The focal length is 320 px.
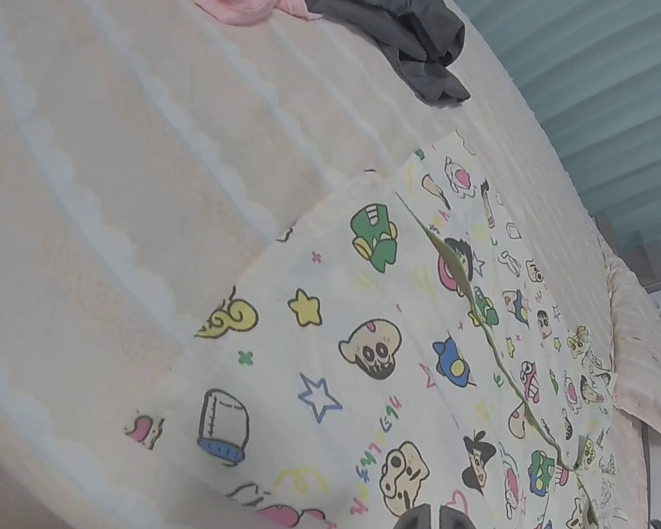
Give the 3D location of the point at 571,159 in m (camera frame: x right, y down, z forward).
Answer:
(1.097, -0.581, 1.260)

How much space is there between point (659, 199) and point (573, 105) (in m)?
0.655

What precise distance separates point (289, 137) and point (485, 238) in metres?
0.241

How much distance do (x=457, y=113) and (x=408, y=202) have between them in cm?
29.7

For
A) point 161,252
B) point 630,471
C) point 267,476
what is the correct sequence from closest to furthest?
point 267,476 < point 161,252 < point 630,471

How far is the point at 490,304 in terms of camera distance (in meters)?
0.303

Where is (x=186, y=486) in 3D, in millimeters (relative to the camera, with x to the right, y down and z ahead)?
(-70, 90, 119)

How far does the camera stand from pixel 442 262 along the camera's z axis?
10.09 inches

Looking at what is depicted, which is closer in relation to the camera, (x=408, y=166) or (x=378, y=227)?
(x=378, y=227)

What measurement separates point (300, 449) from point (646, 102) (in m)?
1.743

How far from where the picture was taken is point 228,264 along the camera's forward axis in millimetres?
178

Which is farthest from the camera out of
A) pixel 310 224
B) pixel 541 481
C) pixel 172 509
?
pixel 541 481

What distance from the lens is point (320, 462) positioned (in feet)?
0.496

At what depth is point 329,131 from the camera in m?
0.272

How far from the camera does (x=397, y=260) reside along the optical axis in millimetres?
233

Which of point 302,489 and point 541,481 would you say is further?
point 541,481

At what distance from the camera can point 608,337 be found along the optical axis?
0.603 meters

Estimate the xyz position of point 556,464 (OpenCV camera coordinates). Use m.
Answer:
(0.250, 0.224, 0.253)

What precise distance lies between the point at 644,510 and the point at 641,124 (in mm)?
1553

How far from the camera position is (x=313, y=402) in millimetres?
166

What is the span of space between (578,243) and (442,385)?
778mm

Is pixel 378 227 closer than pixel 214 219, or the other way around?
pixel 214 219

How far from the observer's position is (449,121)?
0.431m
